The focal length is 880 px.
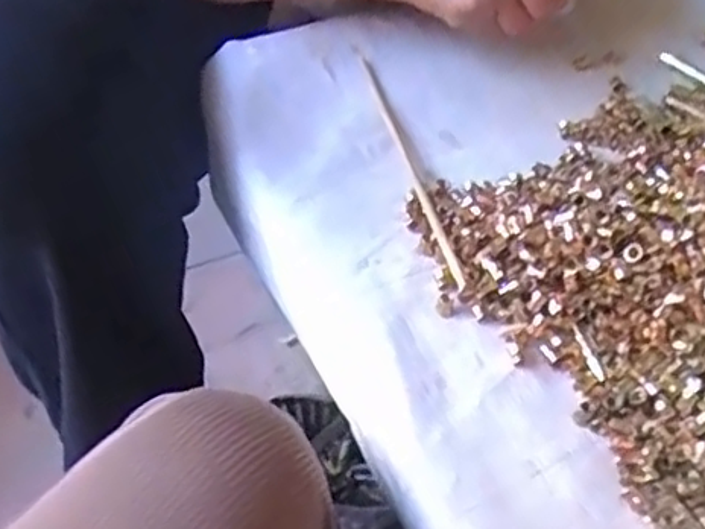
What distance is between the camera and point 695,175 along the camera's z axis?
524mm

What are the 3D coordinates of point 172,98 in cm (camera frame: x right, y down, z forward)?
(-12.1, -11.1, 59.1)

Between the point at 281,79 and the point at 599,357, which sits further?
the point at 281,79

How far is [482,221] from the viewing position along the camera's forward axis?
49.8cm

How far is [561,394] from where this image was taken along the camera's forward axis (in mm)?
443

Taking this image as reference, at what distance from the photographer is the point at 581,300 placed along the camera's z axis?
464 millimetres

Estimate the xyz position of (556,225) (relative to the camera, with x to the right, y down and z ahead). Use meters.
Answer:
(0.111, -0.021, 0.477)

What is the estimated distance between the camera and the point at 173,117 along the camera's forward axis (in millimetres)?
598

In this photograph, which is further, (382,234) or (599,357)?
(382,234)

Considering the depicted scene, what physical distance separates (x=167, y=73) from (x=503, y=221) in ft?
0.803

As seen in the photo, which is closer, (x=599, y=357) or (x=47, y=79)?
(x=599, y=357)

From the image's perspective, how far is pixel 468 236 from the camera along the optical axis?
49.2 centimetres

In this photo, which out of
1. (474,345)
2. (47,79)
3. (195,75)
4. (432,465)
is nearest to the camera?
(432,465)

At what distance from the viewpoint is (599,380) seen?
1.460 feet

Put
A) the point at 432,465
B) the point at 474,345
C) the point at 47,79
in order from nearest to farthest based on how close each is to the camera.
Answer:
the point at 432,465 → the point at 474,345 → the point at 47,79

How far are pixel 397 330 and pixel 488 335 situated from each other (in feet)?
0.158

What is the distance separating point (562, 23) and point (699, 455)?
32.0cm

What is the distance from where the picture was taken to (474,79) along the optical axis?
0.591m

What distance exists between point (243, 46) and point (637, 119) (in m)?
0.271

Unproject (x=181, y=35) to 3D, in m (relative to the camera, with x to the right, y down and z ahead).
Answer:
(-0.111, -0.148, 0.573)

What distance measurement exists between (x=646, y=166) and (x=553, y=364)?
17.0cm

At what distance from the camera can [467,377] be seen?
447mm

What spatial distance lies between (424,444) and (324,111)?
248 millimetres
